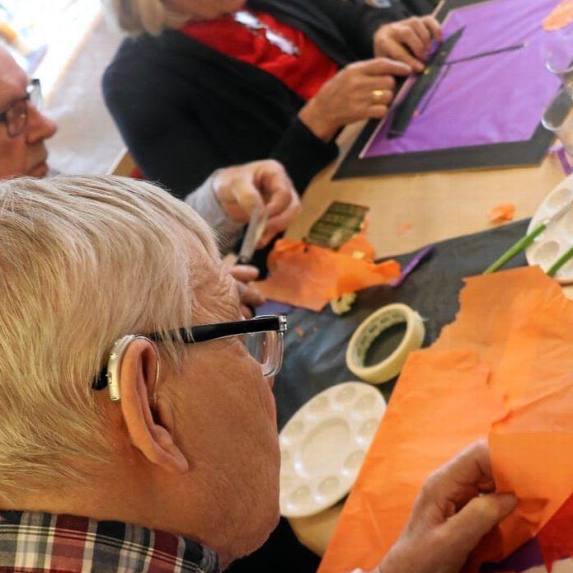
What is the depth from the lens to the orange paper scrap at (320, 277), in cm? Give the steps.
Edge pixels: (256, 284), (400, 275)
Actual size across the view ≈ 26.3 cm
Size in the image = √((400 − 256)² + (284 − 275)²) = 144 px
Focal length ≈ 820 px
Distance from the camera = focal length × actual size / size in the image = 820 × 26.3 / 144 = 149.8 cm
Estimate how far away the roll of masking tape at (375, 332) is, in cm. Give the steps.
Edge pixels: (412, 308), (355, 377)
Actual size across the view ≈ 13.8 cm
Size in the image = √((412 − 355)² + (377 − 308)²) = 89 px
Distance from the camera = focal length × actual size / size in the image = 820 × 13.8 / 89 = 127.1 cm
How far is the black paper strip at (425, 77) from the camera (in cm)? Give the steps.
Edge pixels: (460, 28), (391, 138)
Actual size across the view ≈ 26.8 cm
Size in the image = √((460 − 391)² + (138 − 28)²) = 130 px
Distance from the camera = focal length × actual size / size in the image = 820 × 26.8 / 130 = 169.0 cm
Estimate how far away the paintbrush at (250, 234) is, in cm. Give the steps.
Edge pixels: (261, 205), (244, 264)
Actual size across the view ≈ 12.1 cm
Size in the image = √((261 − 244)² + (264 − 205)²) = 61 px
Distance from the camera = focal length × actual size / size in the image = 820 × 12.1 / 61 = 162.7 cm
